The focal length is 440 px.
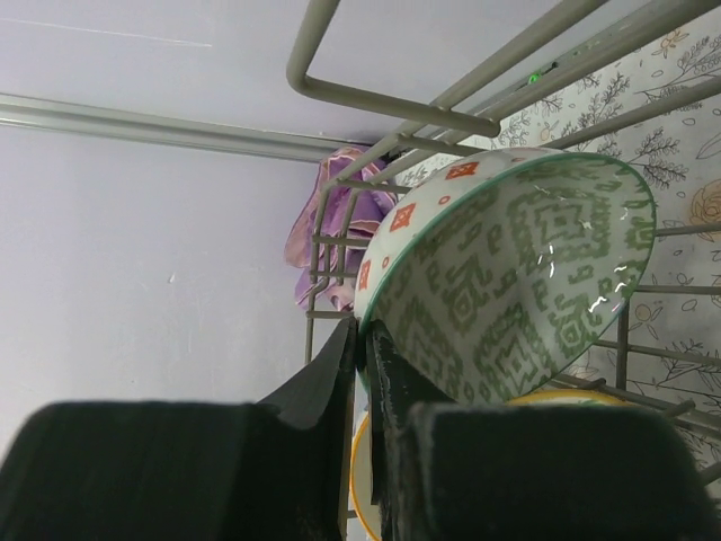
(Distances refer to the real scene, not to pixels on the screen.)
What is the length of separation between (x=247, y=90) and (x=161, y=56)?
0.300ft

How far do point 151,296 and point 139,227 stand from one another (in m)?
0.093

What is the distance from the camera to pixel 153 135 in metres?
0.564

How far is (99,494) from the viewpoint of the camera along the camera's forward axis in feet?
0.098

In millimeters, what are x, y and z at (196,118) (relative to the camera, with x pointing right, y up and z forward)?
(-214, 199, 558)

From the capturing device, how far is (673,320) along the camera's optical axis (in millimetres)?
222

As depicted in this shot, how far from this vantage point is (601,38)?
0.926 feet

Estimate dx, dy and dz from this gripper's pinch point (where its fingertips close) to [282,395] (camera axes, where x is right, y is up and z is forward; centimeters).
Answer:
(-1.5, -0.5, -6.3)

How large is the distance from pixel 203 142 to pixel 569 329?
535mm

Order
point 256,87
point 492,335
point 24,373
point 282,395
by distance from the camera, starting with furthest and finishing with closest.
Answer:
point 24,373 > point 256,87 > point 492,335 > point 282,395

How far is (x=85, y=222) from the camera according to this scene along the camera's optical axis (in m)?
0.555

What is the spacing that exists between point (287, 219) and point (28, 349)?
364 mm

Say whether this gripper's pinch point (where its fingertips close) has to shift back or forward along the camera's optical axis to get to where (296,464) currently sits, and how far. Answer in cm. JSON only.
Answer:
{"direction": "back", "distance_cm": 10.7}

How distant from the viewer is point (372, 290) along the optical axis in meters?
0.138

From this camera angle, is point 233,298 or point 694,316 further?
point 233,298

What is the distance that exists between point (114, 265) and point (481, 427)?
63.1 cm

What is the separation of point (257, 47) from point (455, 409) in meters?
0.407

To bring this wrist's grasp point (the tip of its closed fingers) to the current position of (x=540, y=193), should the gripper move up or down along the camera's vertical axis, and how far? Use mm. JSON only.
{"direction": "up", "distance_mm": 51}

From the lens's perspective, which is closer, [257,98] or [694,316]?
[694,316]

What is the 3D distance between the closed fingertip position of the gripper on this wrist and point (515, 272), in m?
0.084

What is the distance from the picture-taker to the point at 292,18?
0.326m

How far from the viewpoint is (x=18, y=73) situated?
1.447 feet

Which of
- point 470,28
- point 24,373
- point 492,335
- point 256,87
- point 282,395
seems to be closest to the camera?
point 282,395

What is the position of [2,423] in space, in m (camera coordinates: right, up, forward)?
(-0.441, -0.180, 0.531)

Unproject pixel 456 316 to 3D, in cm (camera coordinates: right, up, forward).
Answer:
(4.0, -1.8, 19.1)

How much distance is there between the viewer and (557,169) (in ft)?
0.513

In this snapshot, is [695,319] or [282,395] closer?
[282,395]
